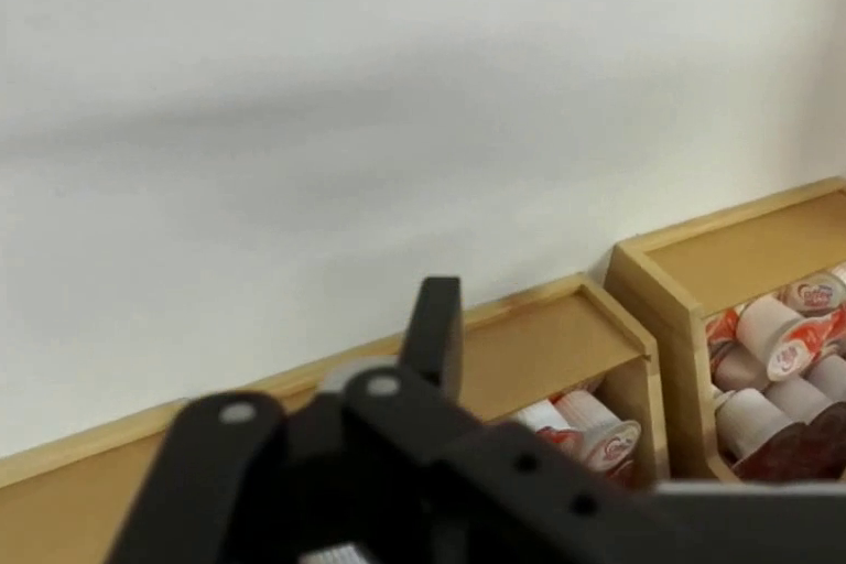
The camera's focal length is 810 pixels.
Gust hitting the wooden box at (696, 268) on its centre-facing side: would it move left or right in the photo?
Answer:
right
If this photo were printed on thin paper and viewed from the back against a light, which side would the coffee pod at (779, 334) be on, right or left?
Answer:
left
